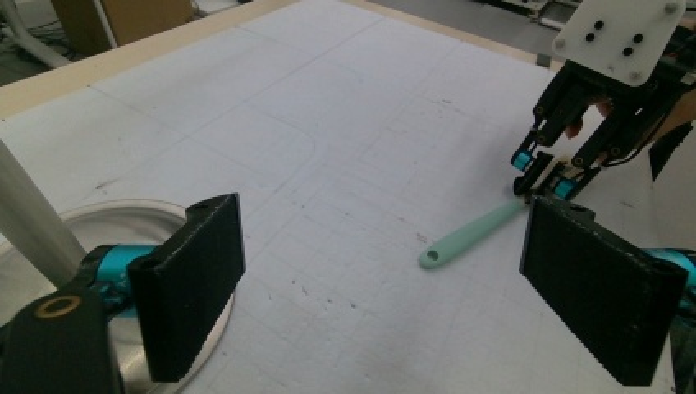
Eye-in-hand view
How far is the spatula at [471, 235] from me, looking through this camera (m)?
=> I'd say 0.261 m.
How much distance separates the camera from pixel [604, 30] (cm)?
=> 20.0 cm, roughly.
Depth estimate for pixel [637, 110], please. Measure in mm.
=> Around 238 mm.
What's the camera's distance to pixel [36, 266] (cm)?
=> About 15.7 cm.
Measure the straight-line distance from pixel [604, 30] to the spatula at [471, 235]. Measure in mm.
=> 148 mm
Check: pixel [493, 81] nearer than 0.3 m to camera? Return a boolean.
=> False
